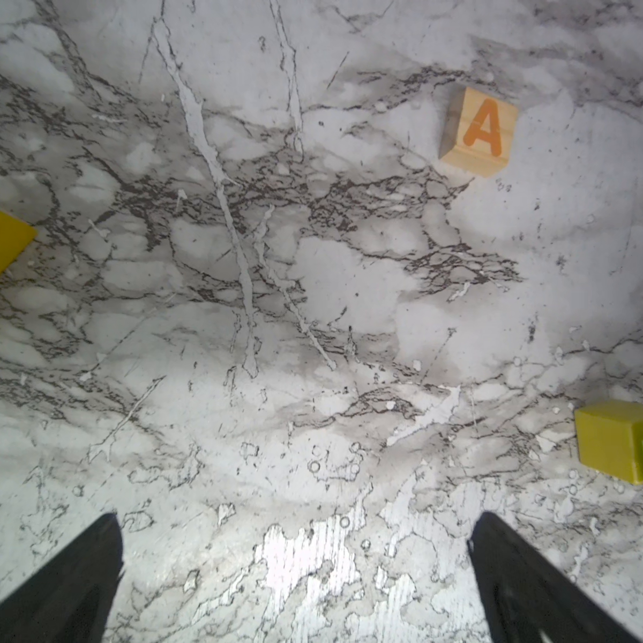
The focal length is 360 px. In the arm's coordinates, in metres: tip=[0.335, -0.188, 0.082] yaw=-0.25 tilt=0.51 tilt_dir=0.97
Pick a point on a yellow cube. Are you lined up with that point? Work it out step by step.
Yellow cube: pixel (613, 425)
Spot straight below the gripper: (258, 447)
Gap right in the picture ≈ 0.176 m
Gap up in the picture ≈ 0.006 m
Picture right, in the arm's axes = (cos(yaw), sin(yaw)) = (cos(-0.25), sin(-0.25)) = (0.969, -0.247)
Picture up, in the arm's axes = (-sin(yaw), cos(yaw)) = (0.247, 0.969)
Move = gap right · picture right + gap up · picture up = 0.176 · (0.969, -0.247) + 0.006 · (0.247, 0.969) = (0.172, -0.038) m
Goal = tip + move = (0.335, -0.188) + (0.172, -0.038) = (0.507, -0.226) m
Distance to move = √(0.172² + (-0.038)²) = 0.176 m
Lined up (within 0.02 m)? 0.176 ≥ 0.02, so no
